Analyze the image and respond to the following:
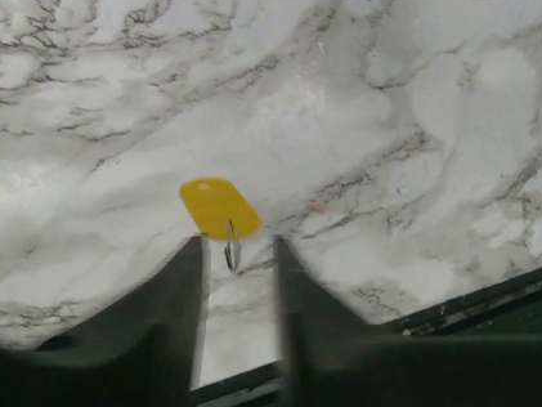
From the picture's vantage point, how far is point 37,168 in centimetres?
21.9

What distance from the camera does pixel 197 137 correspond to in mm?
236

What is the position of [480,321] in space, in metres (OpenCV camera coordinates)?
(0.142, 0.080, 0.346)

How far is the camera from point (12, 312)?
0.241 m

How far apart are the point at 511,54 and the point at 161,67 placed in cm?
18.7

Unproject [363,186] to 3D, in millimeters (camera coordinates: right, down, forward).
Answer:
(50, -10, 274)

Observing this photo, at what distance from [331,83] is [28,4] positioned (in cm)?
13.7

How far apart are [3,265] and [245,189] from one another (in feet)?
0.390

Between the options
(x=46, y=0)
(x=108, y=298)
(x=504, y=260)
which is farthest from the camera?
(x=504, y=260)

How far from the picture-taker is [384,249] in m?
0.295

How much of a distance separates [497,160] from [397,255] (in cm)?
8.1

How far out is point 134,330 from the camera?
0.081m

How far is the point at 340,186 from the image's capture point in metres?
0.269

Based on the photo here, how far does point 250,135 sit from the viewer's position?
0.243 meters

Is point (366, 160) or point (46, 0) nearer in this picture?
point (46, 0)

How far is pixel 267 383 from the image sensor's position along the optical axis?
0.311m

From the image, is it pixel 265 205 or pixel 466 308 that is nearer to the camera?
pixel 265 205
